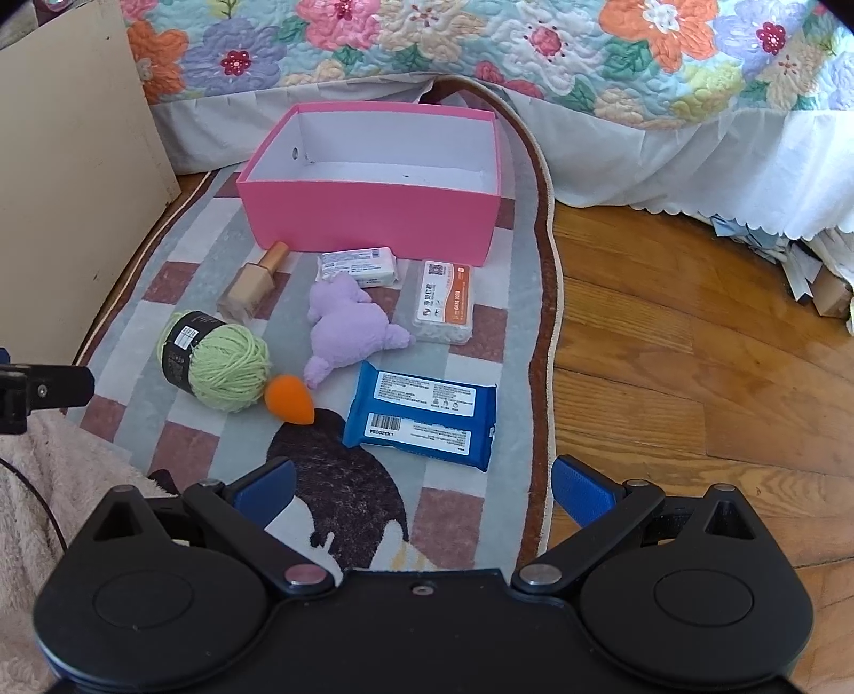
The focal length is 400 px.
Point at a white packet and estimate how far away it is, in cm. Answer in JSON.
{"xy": [357, 265], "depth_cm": 42.3}
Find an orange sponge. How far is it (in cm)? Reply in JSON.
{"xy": [291, 402], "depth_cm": 34.0}
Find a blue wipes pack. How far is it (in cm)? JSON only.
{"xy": [421, 413], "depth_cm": 35.0}
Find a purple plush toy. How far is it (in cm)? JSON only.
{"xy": [347, 329], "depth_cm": 36.7}
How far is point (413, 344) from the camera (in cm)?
40.1
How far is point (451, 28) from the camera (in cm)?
37.2
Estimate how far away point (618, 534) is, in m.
0.067
